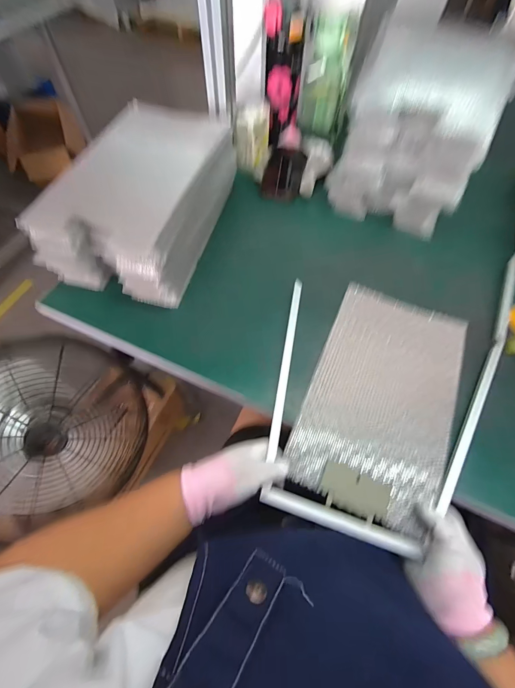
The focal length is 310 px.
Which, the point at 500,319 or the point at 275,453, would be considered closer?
the point at 275,453

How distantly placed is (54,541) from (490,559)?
64.9 centimetres

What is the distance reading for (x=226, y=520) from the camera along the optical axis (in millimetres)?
475

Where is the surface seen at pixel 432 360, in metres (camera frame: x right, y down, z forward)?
(0.268, 0.025, 0.465)

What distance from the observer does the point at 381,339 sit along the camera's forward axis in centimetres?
49.5

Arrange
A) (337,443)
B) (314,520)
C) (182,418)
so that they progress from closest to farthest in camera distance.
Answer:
(314,520) → (337,443) → (182,418)

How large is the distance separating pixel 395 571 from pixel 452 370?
279mm

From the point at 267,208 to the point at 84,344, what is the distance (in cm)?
56.0

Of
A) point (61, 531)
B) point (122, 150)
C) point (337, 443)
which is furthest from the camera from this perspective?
point (122, 150)

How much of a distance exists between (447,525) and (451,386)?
0.184m

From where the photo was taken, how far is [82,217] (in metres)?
0.467

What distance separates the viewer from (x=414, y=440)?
0.425 meters

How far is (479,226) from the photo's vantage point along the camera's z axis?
65.1 cm

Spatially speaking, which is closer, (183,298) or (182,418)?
(183,298)

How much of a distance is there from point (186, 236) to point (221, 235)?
118mm

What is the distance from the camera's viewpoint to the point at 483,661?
286 mm

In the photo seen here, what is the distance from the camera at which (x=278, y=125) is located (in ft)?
2.255

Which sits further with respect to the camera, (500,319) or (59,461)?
(59,461)

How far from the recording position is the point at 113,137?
568 mm

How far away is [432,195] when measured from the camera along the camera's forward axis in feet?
1.769

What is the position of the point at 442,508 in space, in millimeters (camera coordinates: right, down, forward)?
(227, 201, 374)

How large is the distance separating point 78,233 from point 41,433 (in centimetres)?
46.4

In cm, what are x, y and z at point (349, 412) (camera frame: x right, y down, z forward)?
(13.7, 10.1, 45.2)
